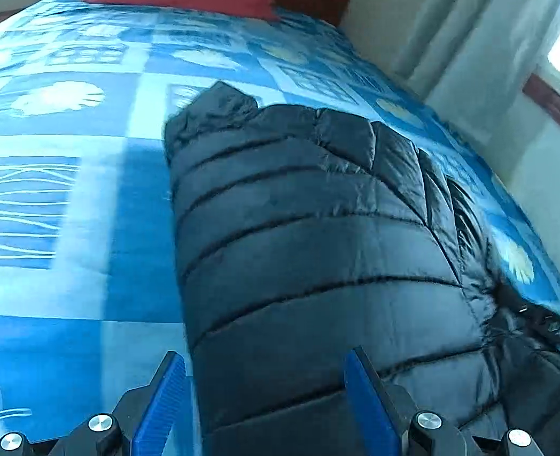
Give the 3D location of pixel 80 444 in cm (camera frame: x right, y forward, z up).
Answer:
(-4.6, 5.2, -4.8)

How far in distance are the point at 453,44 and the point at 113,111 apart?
868 millimetres

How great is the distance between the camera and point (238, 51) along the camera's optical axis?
27.68 inches

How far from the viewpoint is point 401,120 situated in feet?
2.42

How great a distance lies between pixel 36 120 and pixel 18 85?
0.489 ft

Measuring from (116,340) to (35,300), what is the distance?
71 millimetres

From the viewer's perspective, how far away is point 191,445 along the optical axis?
157mm

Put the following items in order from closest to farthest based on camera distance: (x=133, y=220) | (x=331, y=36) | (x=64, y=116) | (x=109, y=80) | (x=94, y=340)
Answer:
(x=94, y=340), (x=133, y=220), (x=64, y=116), (x=109, y=80), (x=331, y=36)

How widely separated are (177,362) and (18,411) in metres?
0.14

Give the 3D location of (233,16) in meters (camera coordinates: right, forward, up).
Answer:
(-0.163, 1.064, 0.824)

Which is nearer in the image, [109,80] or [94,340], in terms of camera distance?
[94,340]

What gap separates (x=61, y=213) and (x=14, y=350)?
12.9 centimetres

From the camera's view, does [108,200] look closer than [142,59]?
Yes

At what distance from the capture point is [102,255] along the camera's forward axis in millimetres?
228

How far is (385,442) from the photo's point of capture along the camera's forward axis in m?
0.07

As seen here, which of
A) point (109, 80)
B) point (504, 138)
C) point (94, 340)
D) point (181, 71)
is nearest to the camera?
point (94, 340)

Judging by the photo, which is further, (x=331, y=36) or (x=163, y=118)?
(x=331, y=36)

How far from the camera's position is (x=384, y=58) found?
1.16 meters

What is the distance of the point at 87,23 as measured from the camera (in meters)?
0.66

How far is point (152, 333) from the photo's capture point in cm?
20.2

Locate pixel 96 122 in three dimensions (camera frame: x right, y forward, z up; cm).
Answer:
(-22.0, 34.1, 13.7)

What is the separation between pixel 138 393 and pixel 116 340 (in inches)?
5.18

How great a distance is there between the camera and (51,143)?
29.1 cm
